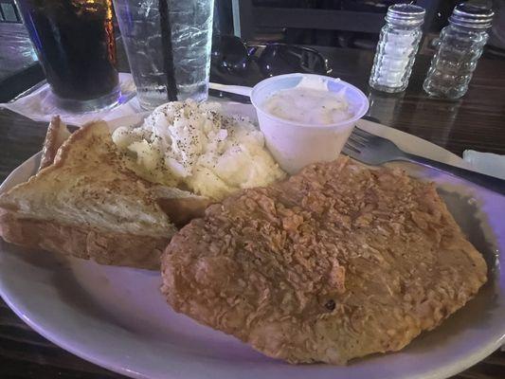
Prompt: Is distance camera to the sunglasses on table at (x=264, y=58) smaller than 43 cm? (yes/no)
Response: no

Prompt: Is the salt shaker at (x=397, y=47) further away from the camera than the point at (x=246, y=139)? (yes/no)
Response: yes

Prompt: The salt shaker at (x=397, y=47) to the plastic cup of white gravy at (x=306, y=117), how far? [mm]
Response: roughly 190 mm

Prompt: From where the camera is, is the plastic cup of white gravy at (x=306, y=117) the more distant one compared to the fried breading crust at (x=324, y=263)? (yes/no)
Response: yes

